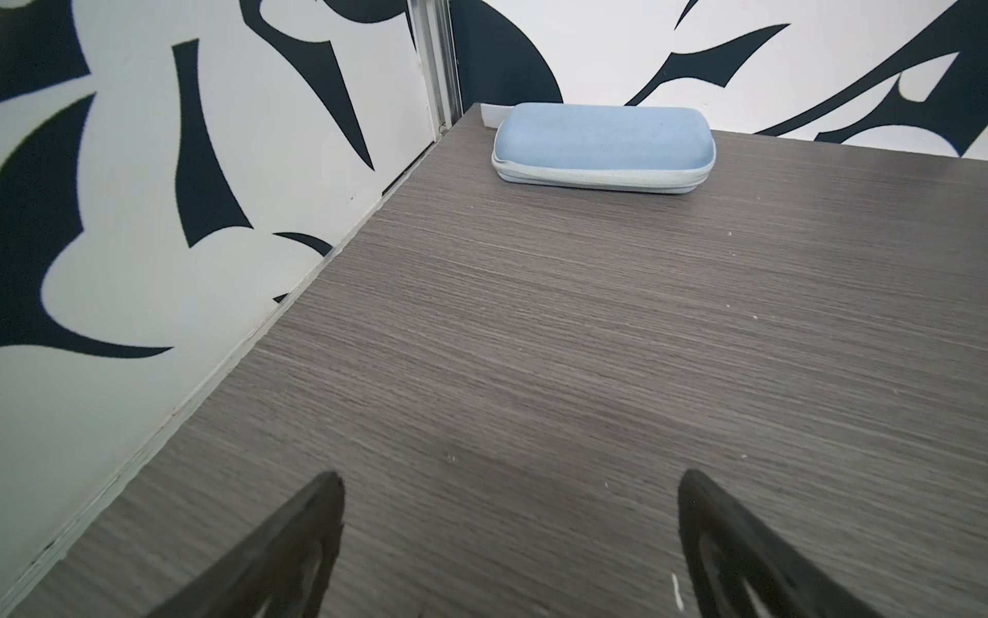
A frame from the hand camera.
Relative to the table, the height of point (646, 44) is 5.9 cm.
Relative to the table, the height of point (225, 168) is 5.6 cm.
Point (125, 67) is 11.7 cm above the table.
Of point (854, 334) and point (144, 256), point (854, 334) is lower.
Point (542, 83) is 2.2 cm above the table.
